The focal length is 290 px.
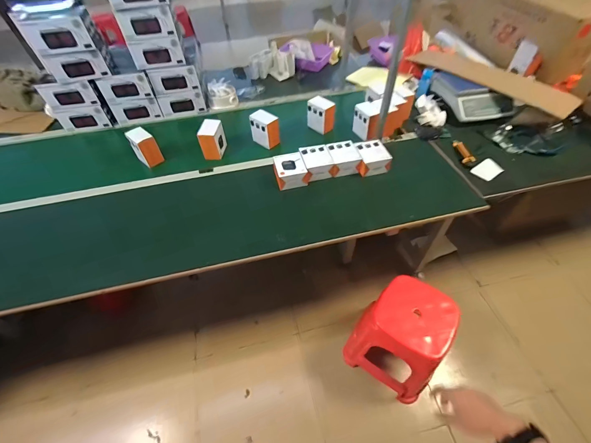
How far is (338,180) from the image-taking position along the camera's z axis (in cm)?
131.5

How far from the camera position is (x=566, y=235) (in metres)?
1.572

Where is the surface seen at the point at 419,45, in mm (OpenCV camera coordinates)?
(601, -854, 1392)

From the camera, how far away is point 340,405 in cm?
119.3

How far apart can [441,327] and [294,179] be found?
69.9 cm

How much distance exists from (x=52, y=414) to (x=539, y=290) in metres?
2.287

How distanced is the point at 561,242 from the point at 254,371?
1740 millimetres

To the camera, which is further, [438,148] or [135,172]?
[135,172]

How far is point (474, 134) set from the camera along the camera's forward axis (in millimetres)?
1100

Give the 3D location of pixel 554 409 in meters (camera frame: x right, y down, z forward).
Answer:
(1.026, 0.746, 1.137)

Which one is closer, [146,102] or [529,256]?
[146,102]

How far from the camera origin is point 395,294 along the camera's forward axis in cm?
102.5

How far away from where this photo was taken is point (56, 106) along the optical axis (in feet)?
3.625

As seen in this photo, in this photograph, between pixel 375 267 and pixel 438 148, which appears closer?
pixel 438 148

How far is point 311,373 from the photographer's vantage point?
1254mm

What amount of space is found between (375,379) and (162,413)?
2.971 ft

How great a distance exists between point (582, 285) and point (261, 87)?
188.6 centimetres

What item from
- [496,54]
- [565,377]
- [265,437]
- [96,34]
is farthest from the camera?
[496,54]

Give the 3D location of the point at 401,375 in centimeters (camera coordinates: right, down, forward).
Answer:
(41.7, 60.6, 112.7)

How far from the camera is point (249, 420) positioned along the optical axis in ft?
3.790

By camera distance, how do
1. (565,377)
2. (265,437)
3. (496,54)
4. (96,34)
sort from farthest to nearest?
(496,54), (565,377), (265,437), (96,34)

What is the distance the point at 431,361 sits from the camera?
0.920m

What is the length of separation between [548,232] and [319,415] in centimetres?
154.3
